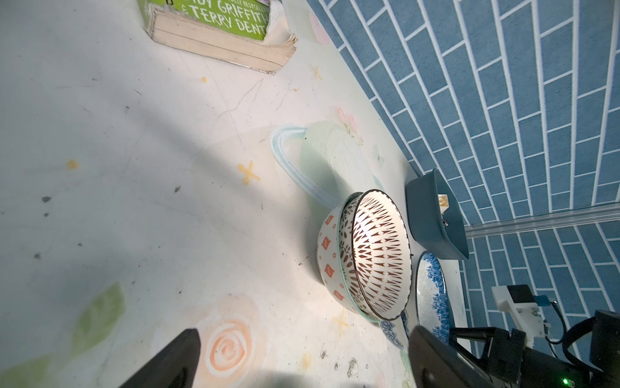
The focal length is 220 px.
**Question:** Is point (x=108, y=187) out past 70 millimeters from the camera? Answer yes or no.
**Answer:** Yes.

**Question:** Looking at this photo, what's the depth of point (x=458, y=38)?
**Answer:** Approx. 381 millimeters.

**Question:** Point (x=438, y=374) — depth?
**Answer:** Approx. 74 millimeters.

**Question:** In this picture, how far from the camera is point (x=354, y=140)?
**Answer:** Approx. 376 millimeters.

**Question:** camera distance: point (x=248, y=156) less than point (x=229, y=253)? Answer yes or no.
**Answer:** No.

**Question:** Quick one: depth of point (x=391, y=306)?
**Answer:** Approx. 214 millimeters.

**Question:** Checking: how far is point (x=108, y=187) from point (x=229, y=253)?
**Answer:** Approx. 85 millimeters.

